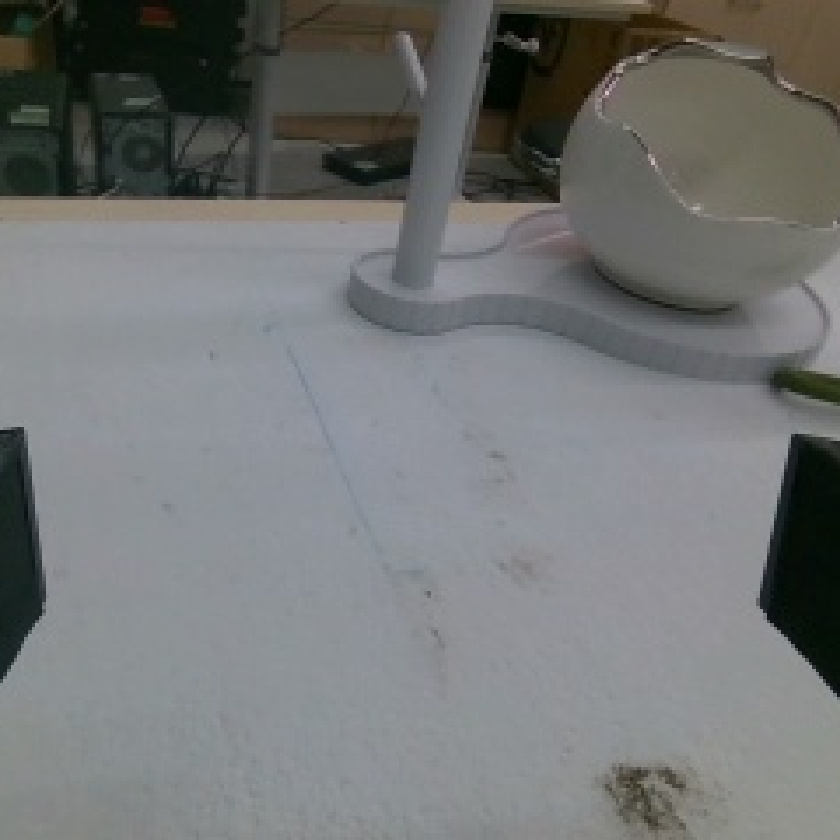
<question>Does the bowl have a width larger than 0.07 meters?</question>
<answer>yes</answer>
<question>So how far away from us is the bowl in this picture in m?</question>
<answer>0.403</answer>
